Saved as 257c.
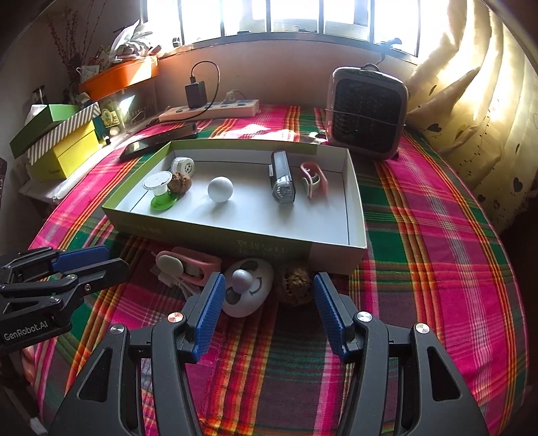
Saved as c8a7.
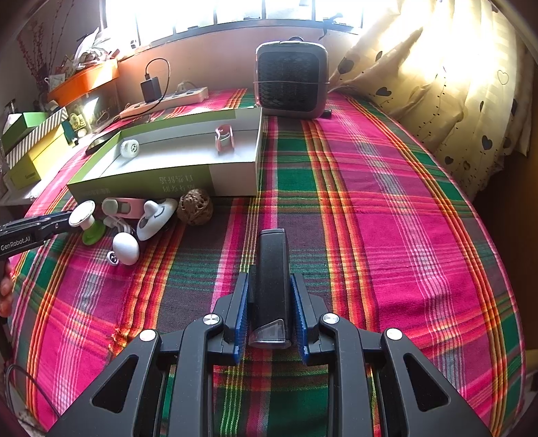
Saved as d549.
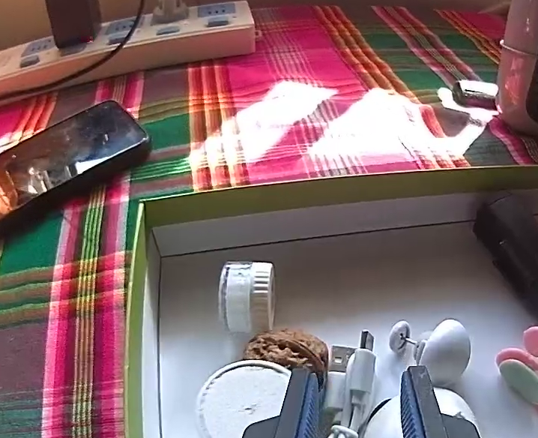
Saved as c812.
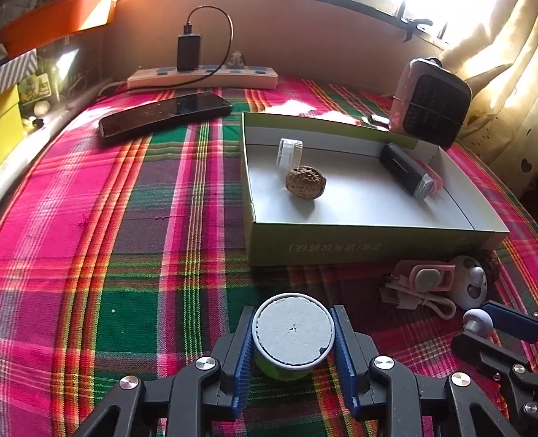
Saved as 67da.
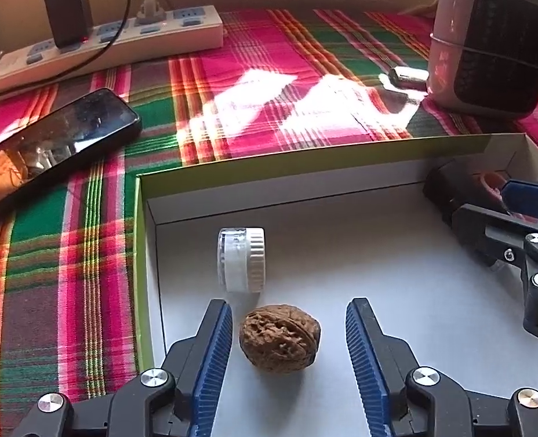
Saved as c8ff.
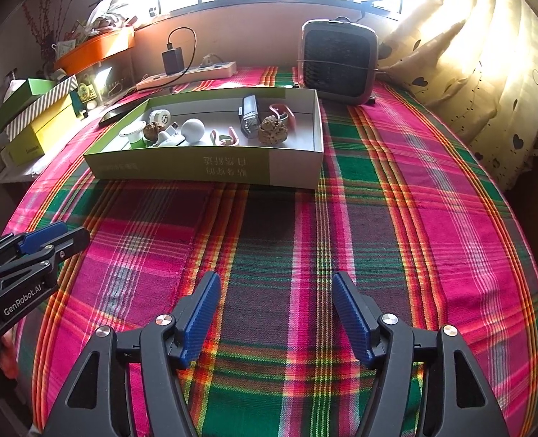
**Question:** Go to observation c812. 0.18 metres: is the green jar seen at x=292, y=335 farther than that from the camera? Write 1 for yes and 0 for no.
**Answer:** 0

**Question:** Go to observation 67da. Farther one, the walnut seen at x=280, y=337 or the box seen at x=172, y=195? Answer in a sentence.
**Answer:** Looking at the walnut seen at x=280, y=337 and the box seen at x=172, y=195, the one further back is the box.

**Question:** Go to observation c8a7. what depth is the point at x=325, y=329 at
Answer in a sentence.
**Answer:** The point at x=325, y=329 appears at a camera distance of 0.073 metres.

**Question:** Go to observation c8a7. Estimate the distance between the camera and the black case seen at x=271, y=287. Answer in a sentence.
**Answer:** The distance from the camera to the black case seen at x=271, y=287 is 0.102 metres.

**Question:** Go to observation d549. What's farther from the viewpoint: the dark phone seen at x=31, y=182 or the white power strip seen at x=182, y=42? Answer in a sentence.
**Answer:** Ranking the dark phone seen at x=31, y=182 and the white power strip seen at x=182, y=42 by depth, the farther comes out as the white power strip.

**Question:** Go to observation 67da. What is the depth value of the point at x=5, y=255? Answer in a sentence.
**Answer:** The camera sees the point at x=5, y=255 at a depth of 0.163 metres.

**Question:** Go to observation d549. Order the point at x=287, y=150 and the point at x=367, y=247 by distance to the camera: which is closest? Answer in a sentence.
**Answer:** Of the two, the point at x=287, y=150 and the point at x=367, y=247, the one nearest the camera is the point at x=367, y=247.

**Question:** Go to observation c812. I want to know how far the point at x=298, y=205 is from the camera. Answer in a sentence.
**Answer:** The z-distance from the camera to the point at x=298, y=205 is 0.193 metres.

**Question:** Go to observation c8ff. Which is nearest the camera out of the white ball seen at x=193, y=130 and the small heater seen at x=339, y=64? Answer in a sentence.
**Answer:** When the white ball seen at x=193, y=130 and the small heater seen at x=339, y=64 are compared by distance to the camera, the closer is the white ball.

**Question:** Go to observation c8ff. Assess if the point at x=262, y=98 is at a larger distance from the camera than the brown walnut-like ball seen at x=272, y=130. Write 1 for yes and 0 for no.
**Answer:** 1

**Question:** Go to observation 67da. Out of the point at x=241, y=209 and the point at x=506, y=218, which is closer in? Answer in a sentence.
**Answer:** In the comparison between the point at x=241, y=209 and the point at x=506, y=218, the closer to the camera is the point at x=506, y=218.

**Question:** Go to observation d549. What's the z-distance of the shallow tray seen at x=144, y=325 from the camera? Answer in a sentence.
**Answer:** The distance between the lens and the shallow tray seen at x=144, y=325 is 0.163 metres.

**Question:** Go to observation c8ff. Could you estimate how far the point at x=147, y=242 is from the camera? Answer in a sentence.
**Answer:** The point at x=147, y=242 has a depth from the camera of 0.145 metres.

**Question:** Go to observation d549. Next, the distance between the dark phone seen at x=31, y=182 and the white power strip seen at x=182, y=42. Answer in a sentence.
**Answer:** A straight line from the dark phone seen at x=31, y=182 to the white power strip seen at x=182, y=42 would be 0.171 metres long.

